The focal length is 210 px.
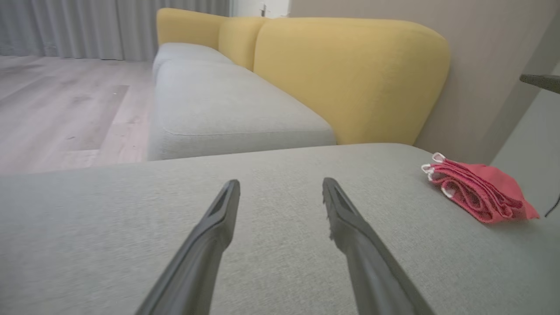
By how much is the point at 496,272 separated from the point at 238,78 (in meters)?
1.067

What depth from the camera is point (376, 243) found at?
0.217ft

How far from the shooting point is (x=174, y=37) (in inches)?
89.92

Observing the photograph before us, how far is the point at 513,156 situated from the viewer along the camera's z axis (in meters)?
0.659

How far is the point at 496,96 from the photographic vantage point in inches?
24.23

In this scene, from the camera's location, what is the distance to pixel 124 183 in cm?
27.7

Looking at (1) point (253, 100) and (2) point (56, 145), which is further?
(2) point (56, 145)

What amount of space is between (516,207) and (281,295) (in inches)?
15.00

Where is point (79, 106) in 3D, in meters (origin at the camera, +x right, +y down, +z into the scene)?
(-1.324, -0.403, 1.360)

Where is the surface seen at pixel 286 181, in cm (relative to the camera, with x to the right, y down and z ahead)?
(1.0, 2.2, 32.4)

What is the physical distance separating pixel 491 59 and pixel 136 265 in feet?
3.190

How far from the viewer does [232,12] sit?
288.6cm

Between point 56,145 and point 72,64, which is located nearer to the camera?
point 56,145

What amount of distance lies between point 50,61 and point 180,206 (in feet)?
11.646

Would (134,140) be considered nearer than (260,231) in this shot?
No

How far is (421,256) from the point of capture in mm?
238

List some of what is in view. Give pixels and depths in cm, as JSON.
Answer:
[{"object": "pale wooden floor", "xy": [57, 110], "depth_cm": 126.8}]

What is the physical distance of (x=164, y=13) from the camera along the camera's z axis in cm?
217.2
